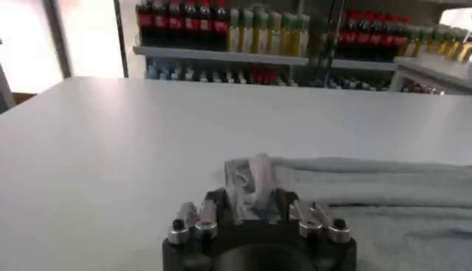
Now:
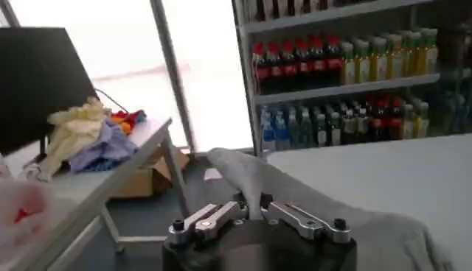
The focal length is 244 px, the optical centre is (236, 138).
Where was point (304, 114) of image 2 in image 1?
[188, 75]
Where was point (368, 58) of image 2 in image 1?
[252, 29]
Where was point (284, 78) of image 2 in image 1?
[168, 31]
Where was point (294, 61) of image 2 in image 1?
[179, 15]
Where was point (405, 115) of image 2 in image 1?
hidden
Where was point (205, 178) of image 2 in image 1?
hidden
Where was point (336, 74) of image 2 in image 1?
[222, 39]
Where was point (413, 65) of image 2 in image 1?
[289, 46]
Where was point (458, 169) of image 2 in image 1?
[239, 104]
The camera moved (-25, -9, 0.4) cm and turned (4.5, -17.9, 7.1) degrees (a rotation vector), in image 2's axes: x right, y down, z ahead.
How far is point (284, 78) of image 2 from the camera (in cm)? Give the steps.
Same point in image 1: (168, 31)
Lens distortion: small
Corrected for the turn = (168, 31) rotated by (-4.5, 17.9, -7.1) degrees = (236, 61)
Shift in x = 236 - 284 = -48 px
Pixels from centre = 236 - 236 = 0 px
Depth = (focal length × move right - pixels from centre × move ahead) / shift = (244 × (-25) - 0 × 0.4) / (-48) = (-6100 - 0) / (-48) = -6100 / (-48) = 127.1 cm
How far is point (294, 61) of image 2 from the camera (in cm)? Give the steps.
Same point in image 1: (179, 15)
Lens distortion: small
Corrected for the turn = (179, 15) rotated by (-4.5, 17.9, -7.1) degrees = (244, 44)
Shift in x = 244 - 294 = -50 px
Pixels from centre = 244 - 236 = 8 px
Depth = (focal length × move right - pixels from centre × move ahead) / shift = (244 × (-25) - 8 × 0.4) / (-50) = (-6100 - 3.2) / (-50) = -6103.2 / (-50) = 122.1 cm
